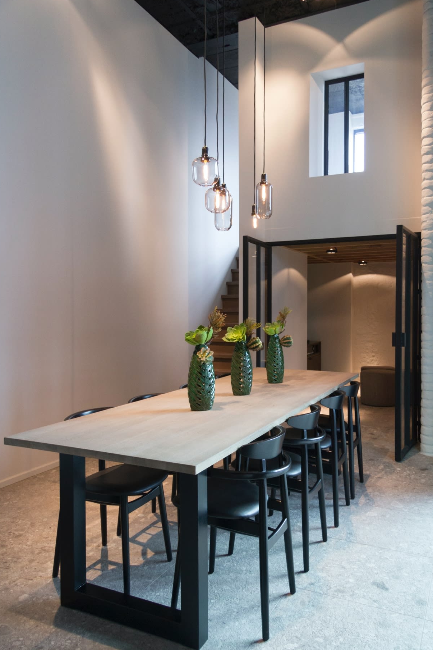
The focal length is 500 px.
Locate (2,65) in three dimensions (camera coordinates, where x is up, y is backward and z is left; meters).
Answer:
(2.03, -3.93, 1.68)

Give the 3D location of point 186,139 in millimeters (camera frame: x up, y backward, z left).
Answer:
(2479, -6699, 404)

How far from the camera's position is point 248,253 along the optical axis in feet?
18.2

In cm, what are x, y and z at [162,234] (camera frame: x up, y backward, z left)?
(111, -616, 67)

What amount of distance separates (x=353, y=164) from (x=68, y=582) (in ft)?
22.2

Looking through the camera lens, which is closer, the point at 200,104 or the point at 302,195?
the point at 302,195

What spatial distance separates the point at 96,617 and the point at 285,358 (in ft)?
16.2

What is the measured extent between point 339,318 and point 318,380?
655 centimetres

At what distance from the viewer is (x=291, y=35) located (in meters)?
5.84

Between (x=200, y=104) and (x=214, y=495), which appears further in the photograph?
(x=200, y=104)

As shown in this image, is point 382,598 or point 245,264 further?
point 245,264

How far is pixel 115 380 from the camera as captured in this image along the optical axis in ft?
17.5

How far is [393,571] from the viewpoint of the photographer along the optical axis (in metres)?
2.64

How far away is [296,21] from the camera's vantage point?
5809 mm

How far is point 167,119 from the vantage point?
623 centimetres

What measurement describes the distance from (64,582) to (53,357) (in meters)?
2.44

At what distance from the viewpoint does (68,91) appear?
15.1 feet

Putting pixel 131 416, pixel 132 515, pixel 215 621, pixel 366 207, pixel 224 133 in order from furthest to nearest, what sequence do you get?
pixel 224 133 → pixel 366 207 → pixel 132 515 → pixel 131 416 → pixel 215 621

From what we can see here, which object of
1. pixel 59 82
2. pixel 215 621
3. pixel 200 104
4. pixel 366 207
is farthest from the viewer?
pixel 200 104

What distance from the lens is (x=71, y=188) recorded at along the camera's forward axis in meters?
4.66

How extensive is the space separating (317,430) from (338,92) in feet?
16.0

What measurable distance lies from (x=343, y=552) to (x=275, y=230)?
3.89m

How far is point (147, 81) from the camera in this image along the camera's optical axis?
582cm
